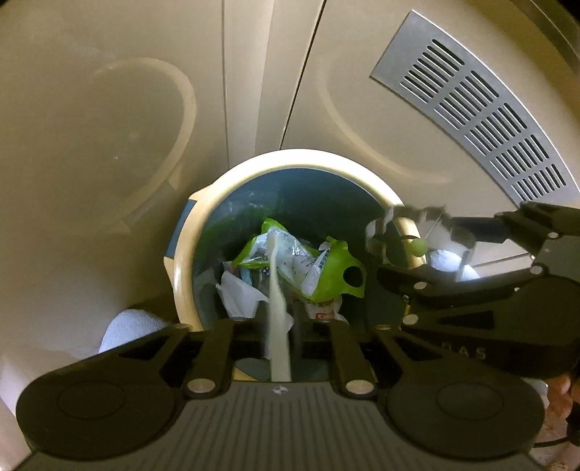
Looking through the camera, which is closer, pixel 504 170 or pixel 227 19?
pixel 227 19

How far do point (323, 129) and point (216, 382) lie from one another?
307 mm

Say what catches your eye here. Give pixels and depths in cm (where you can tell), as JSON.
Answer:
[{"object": "bin", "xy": [181, 261], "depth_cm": 26.3}, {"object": "toothbrush", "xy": [276, 290]}]

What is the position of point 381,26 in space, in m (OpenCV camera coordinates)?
(0.077, -0.167, 0.149)

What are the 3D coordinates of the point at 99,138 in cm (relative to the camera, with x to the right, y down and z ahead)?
(-10.3, -5.8, 11.8)

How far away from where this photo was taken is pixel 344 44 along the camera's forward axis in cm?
18.4

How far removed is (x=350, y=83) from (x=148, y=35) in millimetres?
189

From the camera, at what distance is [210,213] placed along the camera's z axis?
28.3 cm

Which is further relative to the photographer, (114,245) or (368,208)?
(368,208)

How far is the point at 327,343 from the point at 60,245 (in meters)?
0.165

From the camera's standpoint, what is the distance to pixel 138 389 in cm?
5.3

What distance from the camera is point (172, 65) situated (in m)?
0.134

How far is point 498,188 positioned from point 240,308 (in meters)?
0.383

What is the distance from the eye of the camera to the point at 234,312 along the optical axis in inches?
15.69

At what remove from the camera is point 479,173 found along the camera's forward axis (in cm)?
21.5

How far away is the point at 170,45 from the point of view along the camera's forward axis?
0.118 m

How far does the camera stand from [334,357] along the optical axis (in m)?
0.077

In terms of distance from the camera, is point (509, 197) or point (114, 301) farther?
point (114, 301)
